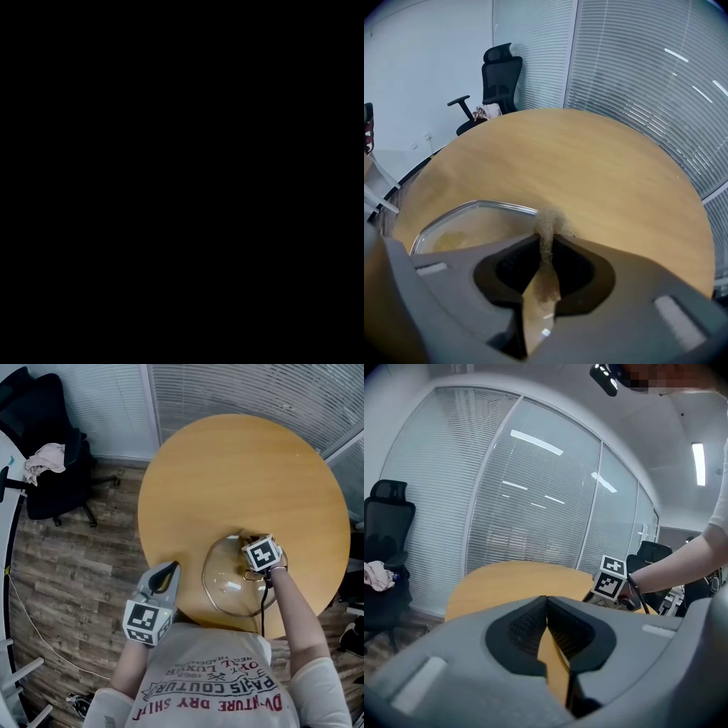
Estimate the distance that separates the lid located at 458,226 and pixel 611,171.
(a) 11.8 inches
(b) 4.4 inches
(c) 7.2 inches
a
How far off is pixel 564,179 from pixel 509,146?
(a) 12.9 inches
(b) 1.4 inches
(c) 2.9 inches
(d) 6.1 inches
d
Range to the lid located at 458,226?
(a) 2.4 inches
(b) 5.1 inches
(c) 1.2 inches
b
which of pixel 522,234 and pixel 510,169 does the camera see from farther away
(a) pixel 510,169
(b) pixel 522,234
a
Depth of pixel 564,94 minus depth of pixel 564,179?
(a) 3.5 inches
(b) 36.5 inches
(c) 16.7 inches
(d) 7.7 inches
c
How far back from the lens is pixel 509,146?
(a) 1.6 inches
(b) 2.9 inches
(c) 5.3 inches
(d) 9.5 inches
d
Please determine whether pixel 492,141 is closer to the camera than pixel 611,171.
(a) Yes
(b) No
b
